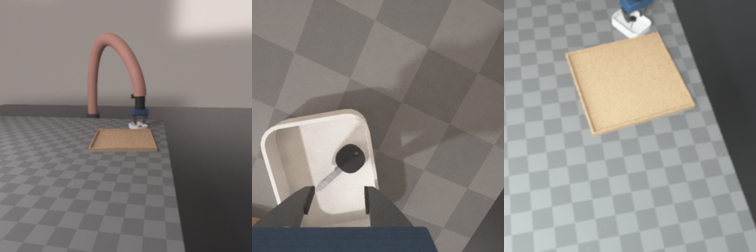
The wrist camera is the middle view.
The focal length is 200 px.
> Give the fingertip-relative position of the key at (344,164), gripper frame. Use inches.
right: 0.1, up: 0.5 and forward: 0.5
